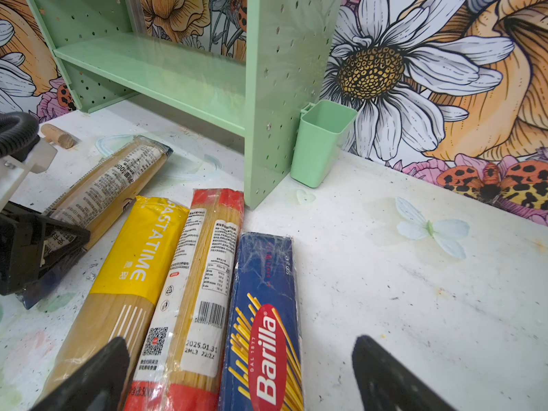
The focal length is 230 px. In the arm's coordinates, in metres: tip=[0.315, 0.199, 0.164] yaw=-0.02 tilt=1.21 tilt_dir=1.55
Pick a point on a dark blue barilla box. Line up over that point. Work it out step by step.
Dark blue barilla box: at (263, 284)
Going straight down, the gripper lands at: (237, 394)
Gap right in the picture ≈ 0.027 m
Gap up in the picture ≈ 0.086 m
Picture right, in the arm's axes = (cos(yaw), sin(yaw)) = (cos(-0.02), sin(-0.02)) = (1.000, -0.020)
Picture up, in the arm's axes = (-sin(yaw), cos(yaw)) = (0.020, 1.000)
Move = gap right × picture right + gap up × picture up = 0.027 × (1.000, -0.020) + 0.086 × (0.020, 1.000) = (0.029, 0.085) m
Goal = tip + move = (0.315, 0.199) + (0.029, 0.085) = (0.344, 0.284) m
Distance to move = √(0.029² + 0.085²) = 0.090 m
Lined up before moving (within 0.02 m)? 0.090 ≥ 0.02, so no
